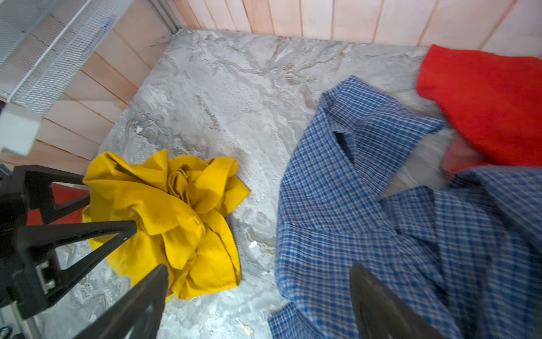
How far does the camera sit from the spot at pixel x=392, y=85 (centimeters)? 28.8 centimetres
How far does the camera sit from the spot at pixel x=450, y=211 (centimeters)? 16.0 centimetres
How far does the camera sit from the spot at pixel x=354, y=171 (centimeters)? 20.1 centimetres
